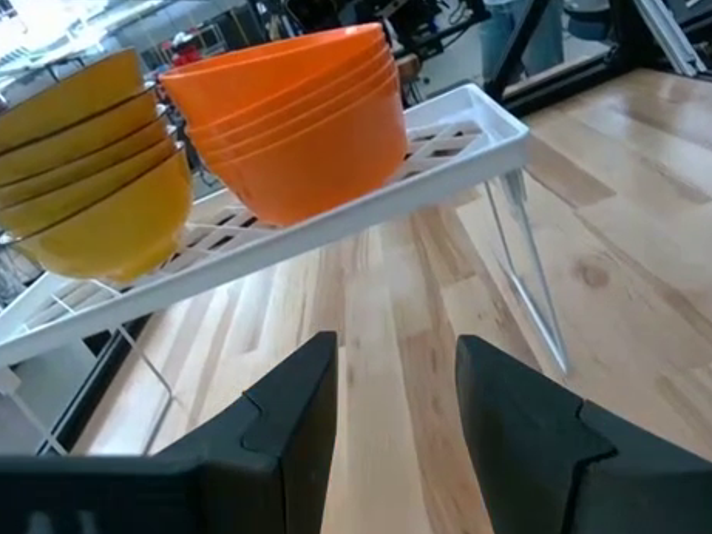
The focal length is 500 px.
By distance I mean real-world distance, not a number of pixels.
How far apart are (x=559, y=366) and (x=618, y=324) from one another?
0.162ft

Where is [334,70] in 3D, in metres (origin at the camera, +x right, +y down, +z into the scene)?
(-0.010, -0.090, 0.228)

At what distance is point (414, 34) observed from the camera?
54.3 cm

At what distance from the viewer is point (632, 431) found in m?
0.066

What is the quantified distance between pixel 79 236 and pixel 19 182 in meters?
0.039

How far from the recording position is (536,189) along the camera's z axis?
0.513 metres

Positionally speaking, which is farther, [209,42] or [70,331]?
[209,42]

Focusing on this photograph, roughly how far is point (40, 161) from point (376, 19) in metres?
0.388

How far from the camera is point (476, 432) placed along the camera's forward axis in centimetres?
9.2

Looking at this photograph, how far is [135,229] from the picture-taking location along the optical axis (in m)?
0.287

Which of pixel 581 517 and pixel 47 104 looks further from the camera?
pixel 47 104

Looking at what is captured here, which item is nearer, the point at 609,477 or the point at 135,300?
the point at 609,477

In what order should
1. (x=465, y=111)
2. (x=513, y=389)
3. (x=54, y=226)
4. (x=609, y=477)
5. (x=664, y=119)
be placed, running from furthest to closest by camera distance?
(x=664, y=119)
(x=465, y=111)
(x=54, y=226)
(x=513, y=389)
(x=609, y=477)

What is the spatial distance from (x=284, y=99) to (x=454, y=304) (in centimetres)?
23.6

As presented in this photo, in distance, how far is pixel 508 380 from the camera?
82mm

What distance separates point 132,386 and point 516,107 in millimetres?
608

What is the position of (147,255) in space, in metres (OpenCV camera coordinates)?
(-0.126, -0.007, 0.303)

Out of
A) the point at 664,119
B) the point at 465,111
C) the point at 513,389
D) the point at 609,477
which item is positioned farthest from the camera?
the point at 664,119

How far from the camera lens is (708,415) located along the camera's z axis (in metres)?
0.242

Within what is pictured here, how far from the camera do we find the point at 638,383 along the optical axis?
0.900ft

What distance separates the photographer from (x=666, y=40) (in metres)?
0.606

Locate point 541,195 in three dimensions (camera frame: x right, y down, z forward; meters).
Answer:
(0.185, -0.072, 0.498)

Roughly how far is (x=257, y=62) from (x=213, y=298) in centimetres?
42.9
